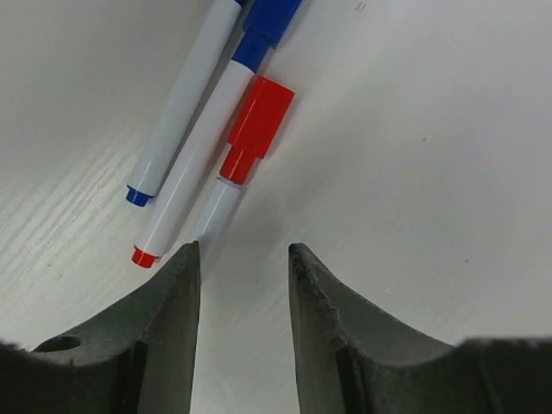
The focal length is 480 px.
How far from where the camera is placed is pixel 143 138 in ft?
0.517

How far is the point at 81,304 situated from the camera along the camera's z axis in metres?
0.162

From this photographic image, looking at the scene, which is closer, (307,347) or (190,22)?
(307,347)

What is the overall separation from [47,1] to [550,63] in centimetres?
16.9

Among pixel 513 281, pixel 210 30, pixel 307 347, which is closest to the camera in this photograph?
pixel 307 347

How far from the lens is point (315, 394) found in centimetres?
9.0

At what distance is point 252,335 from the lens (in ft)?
0.553

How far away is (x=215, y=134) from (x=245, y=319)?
6.5 cm

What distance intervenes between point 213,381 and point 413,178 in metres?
0.099

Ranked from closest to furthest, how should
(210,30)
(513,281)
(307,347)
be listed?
(307,347), (210,30), (513,281)

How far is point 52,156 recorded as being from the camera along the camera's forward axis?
0.155 meters

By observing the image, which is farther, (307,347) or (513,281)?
(513,281)

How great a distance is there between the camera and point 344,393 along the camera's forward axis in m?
0.063

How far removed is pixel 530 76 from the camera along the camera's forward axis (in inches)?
6.55

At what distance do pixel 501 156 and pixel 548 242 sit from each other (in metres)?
0.035

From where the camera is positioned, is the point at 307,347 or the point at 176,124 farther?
the point at 176,124

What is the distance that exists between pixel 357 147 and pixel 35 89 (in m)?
0.109

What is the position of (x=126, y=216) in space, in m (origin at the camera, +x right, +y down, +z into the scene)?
(-0.051, 0.003, 0.160)

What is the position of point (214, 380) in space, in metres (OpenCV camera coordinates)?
(-0.022, 0.061, 0.169)

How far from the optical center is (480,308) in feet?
0.573

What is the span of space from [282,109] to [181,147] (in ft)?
0.120

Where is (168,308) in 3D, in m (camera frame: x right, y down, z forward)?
(-0.021, 0.019, 0.092)

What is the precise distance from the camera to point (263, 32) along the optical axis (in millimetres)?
146
